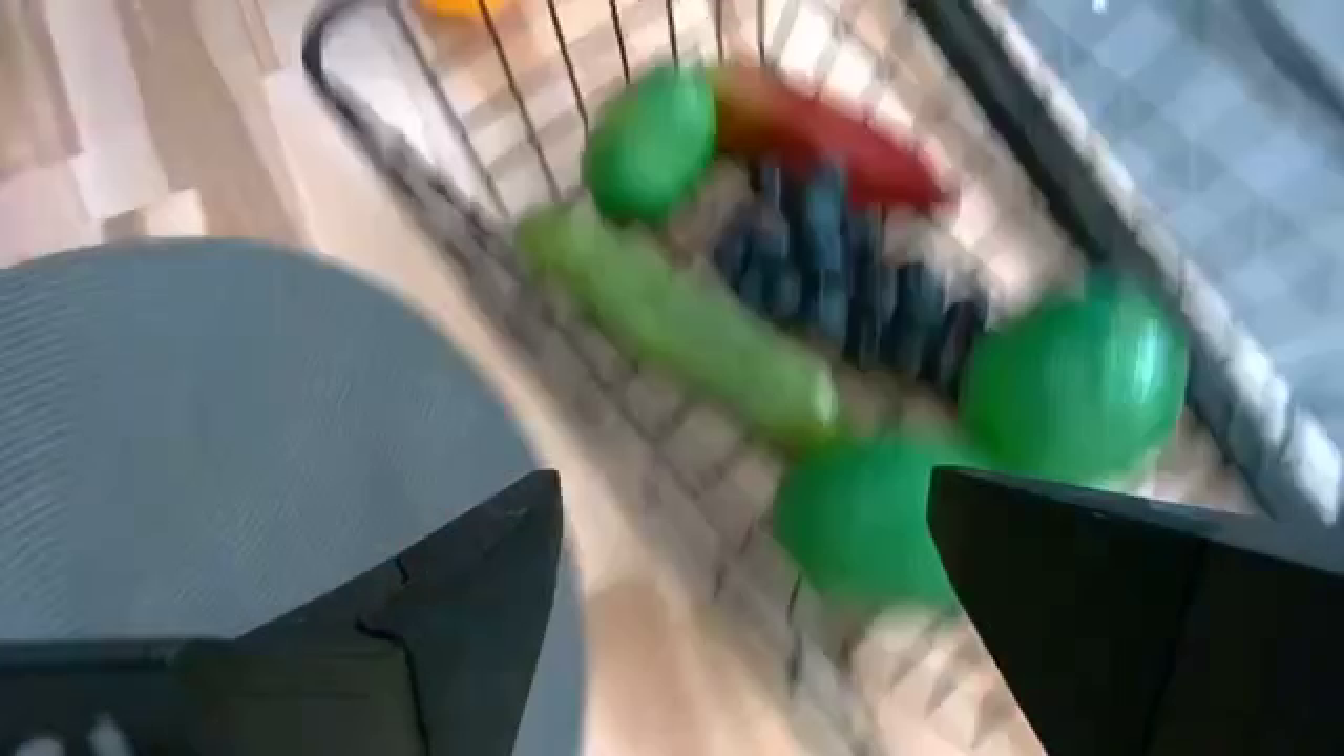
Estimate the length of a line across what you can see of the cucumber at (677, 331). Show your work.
Actual size: about 3.9 cm
Opposite edges: (653, 366), (710, 286)
Apparent size = sqrt((710 - 653)^2 + (366 - 286)^2) = 98 px
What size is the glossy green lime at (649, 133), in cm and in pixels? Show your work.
Actual size: about 6.1 cm
Opposite edges: (644, 221), (653, 70)
Apparent size = sqrt((653 - 644)^2 + (221 - 70)^2) = 151 px
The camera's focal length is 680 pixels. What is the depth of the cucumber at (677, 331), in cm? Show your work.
Distance = focal length * actual size / apparent size = 680 * 3.9 / 98 = 27.1 cm
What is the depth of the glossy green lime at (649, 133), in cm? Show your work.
Distance = focal length * actual size / apparent size = 680 * 6.1 / 151 = 27.5 cm
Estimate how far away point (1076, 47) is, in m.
0.336
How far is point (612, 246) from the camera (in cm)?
27.7
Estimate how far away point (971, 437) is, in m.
0.245
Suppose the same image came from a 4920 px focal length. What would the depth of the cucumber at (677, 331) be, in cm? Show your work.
Distance = focal length * actual size / apparent size = 4920 * 3.9 / 98 = 195.8 cm
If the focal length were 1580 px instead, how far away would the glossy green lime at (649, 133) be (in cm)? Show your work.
Distance = focal length * actual size / apparent size = 1580 * 6.1 / 151 = 63.8 cm
